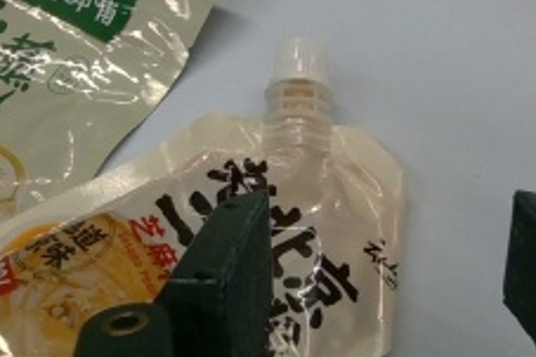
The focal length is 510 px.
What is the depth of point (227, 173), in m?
0.163
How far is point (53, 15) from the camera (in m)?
0.190
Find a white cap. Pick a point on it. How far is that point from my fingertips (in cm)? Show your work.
Where the fingertips would meet: pixel (386, 225), depth ≈ 11.2 cm
White cap: pixel (301, 60), depth ≈ 19.0 cm
Forward = object depth − fingertip depth = 19.0 − 11.2 = 7.8 cm
Right of the fingertips ≈ -2.5 cm
Down from the fingertips ≈ -5.7 cm
Straight-line distance = √(forward² + right² + down²) = √(7.8² + (-2.5)² + (-5.7)²) = 10.0 cm
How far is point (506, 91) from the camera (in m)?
0.186
